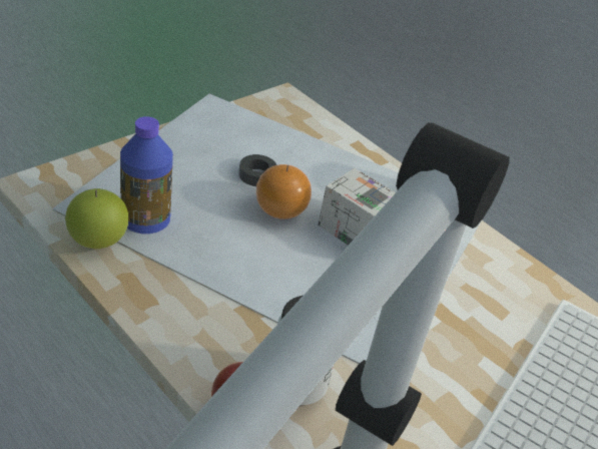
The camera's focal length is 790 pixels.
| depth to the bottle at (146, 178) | 102 centimetres |
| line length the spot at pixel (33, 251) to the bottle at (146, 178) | 107 centimetres |
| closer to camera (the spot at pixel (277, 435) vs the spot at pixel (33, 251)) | the spot at pixel (277, 435) |
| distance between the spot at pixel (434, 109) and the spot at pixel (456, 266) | 173 centimetres |
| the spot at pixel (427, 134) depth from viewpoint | 54 centimetres |
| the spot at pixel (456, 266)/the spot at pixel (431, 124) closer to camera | the spot at pixel (431, 124) |
